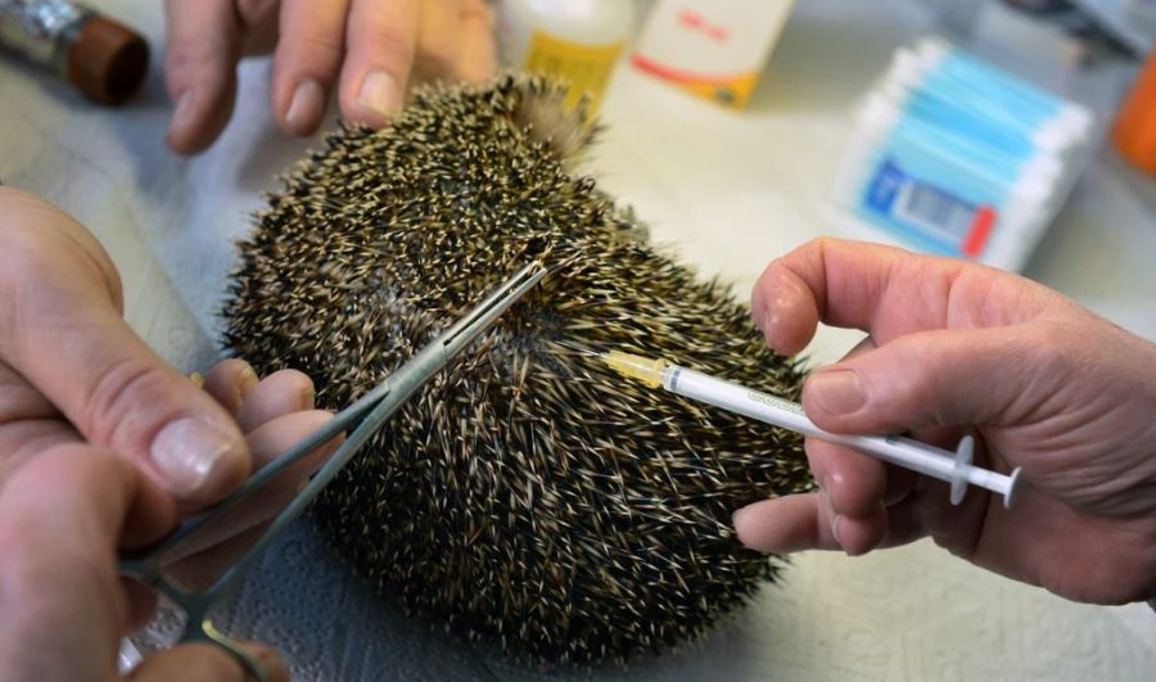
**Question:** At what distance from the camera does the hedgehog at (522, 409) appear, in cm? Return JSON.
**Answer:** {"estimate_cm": 39}

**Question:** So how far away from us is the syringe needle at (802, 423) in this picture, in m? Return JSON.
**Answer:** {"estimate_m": 0.39}

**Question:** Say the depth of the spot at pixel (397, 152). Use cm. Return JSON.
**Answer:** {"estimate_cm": 44}

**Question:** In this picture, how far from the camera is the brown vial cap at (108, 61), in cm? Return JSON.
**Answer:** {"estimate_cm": 56}

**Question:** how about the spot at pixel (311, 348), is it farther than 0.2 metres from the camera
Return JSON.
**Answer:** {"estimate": true}

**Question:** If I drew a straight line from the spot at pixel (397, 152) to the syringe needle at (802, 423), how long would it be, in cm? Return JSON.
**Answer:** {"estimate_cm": 14}

